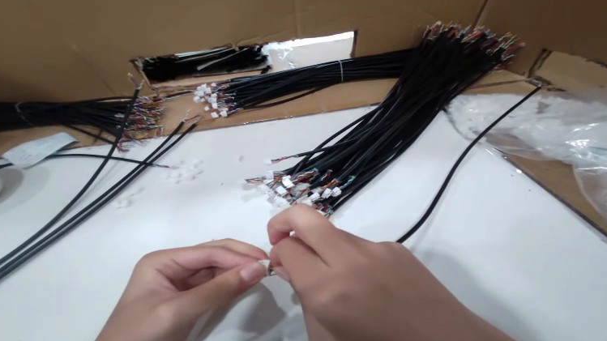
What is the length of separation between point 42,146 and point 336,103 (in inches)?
18.33

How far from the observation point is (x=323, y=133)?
1.230 ft

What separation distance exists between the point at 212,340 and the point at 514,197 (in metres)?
0.326

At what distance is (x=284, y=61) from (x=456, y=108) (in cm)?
38.5

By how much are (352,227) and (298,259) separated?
142 millimetres

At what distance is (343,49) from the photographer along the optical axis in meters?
0.635

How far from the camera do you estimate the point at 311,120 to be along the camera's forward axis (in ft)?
1.301

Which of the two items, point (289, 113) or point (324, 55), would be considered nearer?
point (289, 113)

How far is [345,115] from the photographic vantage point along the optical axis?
0.400 metres

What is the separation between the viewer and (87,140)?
389 millimetres

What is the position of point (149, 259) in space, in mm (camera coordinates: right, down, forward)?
(-98, 75, 162)

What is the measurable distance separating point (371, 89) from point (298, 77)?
5.18 inches

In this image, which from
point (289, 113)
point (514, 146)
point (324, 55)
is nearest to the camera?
point (514, 146)

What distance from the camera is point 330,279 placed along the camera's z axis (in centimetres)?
11.4

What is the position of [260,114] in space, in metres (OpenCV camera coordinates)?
(-0.071, -0.121, 0.411)

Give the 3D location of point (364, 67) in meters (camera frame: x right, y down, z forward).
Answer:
(0.107, -0.241, 0.449)

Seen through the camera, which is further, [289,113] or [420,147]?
[289,113]

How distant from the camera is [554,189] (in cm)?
27.7

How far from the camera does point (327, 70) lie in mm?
442

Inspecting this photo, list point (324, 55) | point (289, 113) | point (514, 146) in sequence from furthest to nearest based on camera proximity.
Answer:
point (324, 55) > point (289, 113) > point (514, 146)

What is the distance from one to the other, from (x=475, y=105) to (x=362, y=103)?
0.157m

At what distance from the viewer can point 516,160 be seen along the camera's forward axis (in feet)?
1.014
